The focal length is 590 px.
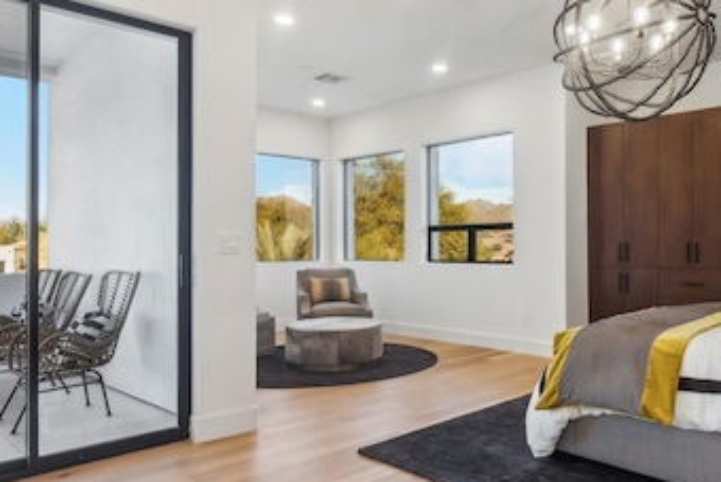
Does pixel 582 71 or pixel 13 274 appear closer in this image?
pixel 582 71

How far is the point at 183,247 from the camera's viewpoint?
12.2 feet

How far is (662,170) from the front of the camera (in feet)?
15.9

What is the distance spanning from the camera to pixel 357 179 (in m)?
8.15

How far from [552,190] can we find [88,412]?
415 cm

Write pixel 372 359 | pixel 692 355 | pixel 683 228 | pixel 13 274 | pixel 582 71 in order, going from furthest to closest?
1. pixel 372 359
2. pixel 683 228
3. pixel 13 274
4. pixel 582 71
5. pixel 692 355

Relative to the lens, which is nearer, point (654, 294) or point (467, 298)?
point (654, 294)

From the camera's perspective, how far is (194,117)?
3.65 metres

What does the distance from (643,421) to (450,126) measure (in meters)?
4.66

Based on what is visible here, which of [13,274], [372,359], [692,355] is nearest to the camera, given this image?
[692,355]

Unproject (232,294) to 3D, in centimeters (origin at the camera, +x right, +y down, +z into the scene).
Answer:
(-71, 32, 374)

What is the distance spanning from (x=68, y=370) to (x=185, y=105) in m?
1.68

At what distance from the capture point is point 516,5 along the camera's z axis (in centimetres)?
426

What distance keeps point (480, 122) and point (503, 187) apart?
76cm

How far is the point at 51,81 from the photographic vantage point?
365 centimetres

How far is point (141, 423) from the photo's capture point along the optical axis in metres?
3.82

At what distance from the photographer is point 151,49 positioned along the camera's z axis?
3.94 m

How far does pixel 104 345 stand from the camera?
4.10 m

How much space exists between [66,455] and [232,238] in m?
1.37

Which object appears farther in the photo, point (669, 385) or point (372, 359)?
point (372, 359)

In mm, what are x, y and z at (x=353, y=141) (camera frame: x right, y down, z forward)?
(-25, -1318, 8029)

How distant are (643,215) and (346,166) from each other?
4321 mm

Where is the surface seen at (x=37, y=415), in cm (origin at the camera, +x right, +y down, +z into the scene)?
(-157, 88, 338)
